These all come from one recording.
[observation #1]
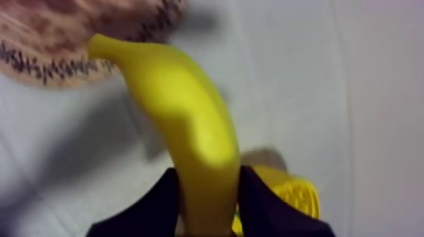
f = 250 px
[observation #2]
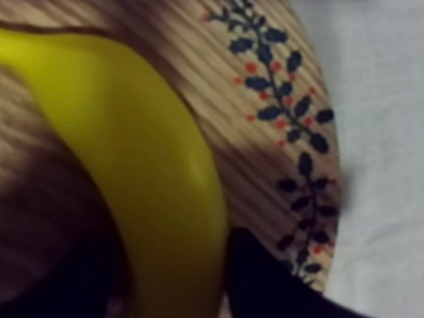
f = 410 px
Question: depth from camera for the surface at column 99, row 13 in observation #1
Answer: 24.0 centimetres.

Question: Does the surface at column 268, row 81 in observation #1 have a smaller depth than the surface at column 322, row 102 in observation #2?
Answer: No.

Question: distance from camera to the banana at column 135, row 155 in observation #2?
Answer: 10.0 centimetres.

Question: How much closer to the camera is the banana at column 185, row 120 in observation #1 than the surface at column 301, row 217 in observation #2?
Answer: 3.8 centimetres.

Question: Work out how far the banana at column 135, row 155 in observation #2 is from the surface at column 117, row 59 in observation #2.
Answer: 2.5 centimetres.

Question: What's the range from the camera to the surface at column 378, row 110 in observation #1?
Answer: 37.8 centimetres.

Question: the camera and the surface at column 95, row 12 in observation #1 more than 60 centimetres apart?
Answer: No.

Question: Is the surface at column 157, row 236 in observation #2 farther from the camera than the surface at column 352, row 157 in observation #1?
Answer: No.

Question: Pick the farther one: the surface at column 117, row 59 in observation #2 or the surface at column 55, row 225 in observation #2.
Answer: The surface at column 55, row 225 in observation #2.

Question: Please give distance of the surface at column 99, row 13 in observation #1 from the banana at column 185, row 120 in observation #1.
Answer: 22.1 centimetres.

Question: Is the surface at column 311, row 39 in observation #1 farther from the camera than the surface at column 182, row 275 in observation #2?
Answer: Yes.

